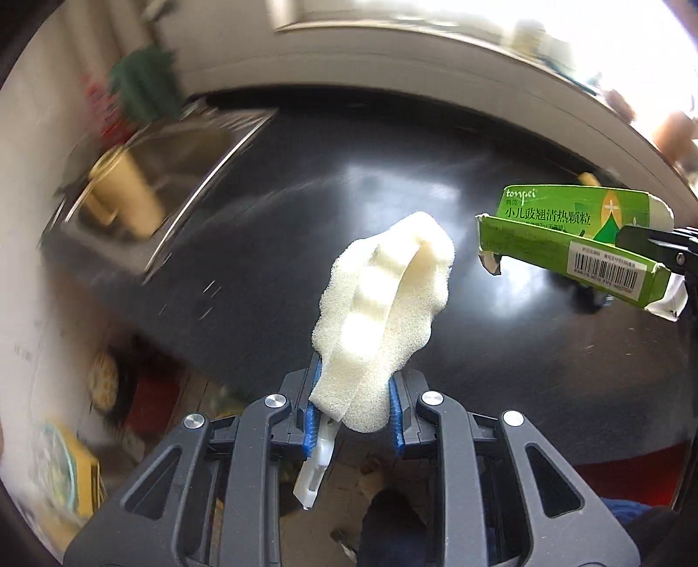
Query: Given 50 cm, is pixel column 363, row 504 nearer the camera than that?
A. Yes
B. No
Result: B
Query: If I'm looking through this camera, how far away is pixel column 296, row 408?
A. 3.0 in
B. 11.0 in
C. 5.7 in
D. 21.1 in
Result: A
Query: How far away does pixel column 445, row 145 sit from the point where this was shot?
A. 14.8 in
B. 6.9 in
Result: A
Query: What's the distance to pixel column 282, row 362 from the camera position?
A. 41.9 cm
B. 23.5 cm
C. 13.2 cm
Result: B
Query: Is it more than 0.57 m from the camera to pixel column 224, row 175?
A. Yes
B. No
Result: B
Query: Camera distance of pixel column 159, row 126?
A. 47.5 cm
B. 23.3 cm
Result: A
